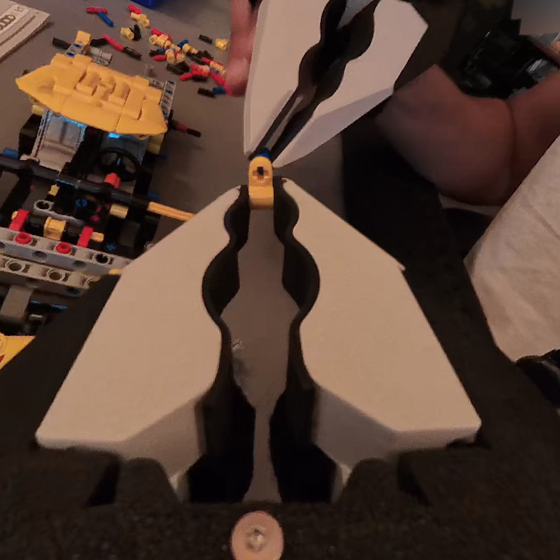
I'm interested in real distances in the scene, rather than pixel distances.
The spot at pixel (x=308, y=71) lies at a distance from the spot at pixel (x=516, y=440) of about 163 mm.
The depth gap between the spot at pixel (x=203, y=442) and the farther spot at pixel (x=49, y=27) is 291 mm.
Seen from the camera, the spot at pixel (x=308, y=71) lies further off than the spot at pixel (x=54, y=405) by about 114 mm.
The spot at pixel (x=216, y=294) lies at roughly 97 mm from the camera.
The camera is separated from the spot at pixel (x=516, y=440) by 68 mm.
